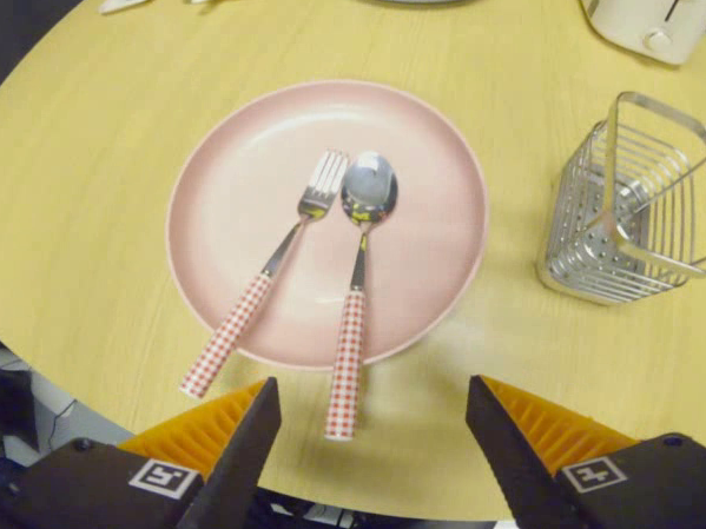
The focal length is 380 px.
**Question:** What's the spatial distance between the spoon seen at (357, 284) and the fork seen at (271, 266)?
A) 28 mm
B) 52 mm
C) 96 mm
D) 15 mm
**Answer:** B)

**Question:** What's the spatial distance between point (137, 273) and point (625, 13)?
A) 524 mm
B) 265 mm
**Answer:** A)

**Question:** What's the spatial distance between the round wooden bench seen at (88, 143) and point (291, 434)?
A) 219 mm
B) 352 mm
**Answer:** B)

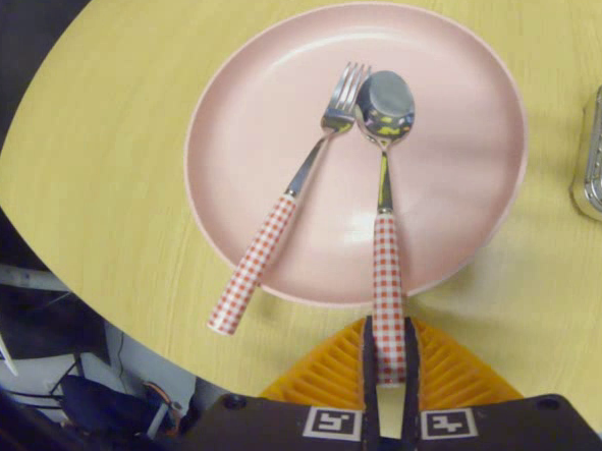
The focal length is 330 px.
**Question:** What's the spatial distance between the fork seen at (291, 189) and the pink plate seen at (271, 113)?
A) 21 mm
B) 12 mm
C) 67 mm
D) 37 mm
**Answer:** C)

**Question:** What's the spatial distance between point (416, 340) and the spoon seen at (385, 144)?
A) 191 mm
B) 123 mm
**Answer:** B)

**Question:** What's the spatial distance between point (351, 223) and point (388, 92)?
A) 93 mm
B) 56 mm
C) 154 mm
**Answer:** A)

